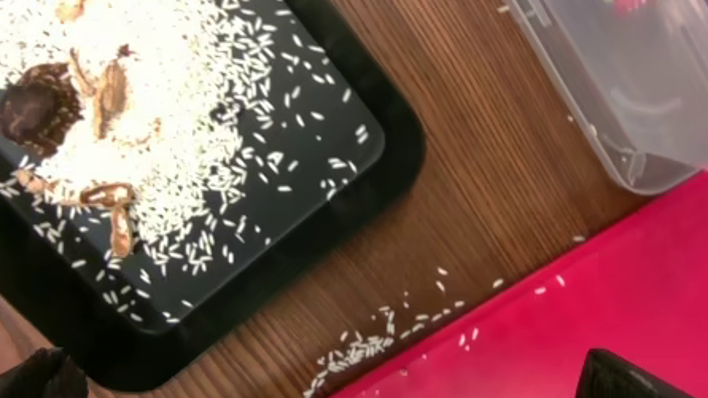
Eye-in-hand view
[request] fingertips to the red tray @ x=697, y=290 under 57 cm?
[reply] Yes
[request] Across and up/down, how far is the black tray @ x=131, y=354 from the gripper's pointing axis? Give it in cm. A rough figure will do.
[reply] 10 to the left / 11 down
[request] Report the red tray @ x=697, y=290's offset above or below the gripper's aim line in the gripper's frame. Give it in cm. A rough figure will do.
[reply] 11 down
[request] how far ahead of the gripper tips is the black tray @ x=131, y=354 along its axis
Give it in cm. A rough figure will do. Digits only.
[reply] 12
